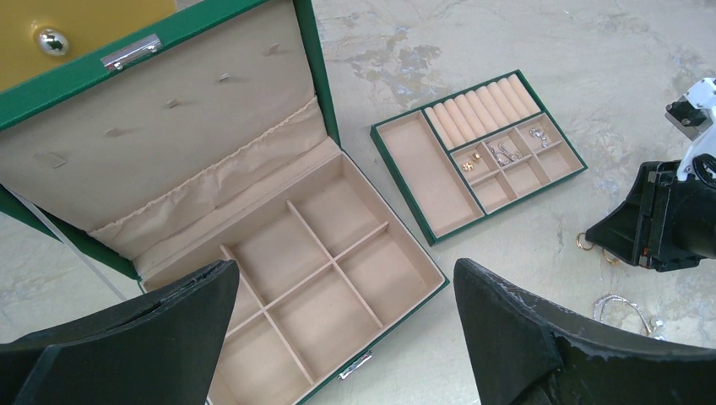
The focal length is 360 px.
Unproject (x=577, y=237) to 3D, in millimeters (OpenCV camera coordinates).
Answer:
(253, 37, 425)

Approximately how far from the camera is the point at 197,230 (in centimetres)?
33.6

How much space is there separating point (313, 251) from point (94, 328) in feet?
1.035

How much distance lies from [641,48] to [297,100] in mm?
530

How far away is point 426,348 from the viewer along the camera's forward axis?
0.373m

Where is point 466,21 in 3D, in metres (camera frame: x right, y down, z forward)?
(0.148, -0.266, 0.518)

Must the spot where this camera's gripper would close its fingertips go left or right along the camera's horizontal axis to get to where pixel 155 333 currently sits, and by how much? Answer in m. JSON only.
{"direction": "left", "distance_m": 0.043}

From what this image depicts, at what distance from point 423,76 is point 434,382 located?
0.370 m

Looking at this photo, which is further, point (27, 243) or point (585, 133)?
point (585, 133)

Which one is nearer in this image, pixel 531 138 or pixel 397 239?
pixel 397 239

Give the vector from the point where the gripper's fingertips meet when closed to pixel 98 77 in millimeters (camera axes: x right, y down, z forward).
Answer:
(-138, -96, 48)

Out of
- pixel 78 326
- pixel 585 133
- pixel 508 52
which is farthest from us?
pixel 508 52

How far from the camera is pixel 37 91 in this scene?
0.195 m

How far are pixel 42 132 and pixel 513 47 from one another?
1.746ft

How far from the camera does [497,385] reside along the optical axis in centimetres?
10.2

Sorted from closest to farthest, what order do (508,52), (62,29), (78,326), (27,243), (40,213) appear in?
1. (78,326)
2. (40,213)
3. (62,29)
4. (27,243)
5. (508,52)

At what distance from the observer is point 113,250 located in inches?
11.73

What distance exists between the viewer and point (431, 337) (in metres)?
0.377

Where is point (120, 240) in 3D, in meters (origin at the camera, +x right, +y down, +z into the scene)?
(-0.198, 0.028, 0.293)

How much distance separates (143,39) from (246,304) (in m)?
0.256

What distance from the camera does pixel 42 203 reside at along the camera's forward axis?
23.7 centimetres

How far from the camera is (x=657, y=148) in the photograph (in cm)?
47.4

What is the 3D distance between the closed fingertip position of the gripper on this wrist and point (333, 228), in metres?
0.255

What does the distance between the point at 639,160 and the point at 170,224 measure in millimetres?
553

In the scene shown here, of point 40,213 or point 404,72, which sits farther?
point 404,72

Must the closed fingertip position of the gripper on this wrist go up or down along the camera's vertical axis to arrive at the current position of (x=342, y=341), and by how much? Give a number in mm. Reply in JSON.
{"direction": "down", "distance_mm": 111}

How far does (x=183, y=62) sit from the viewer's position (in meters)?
0.233
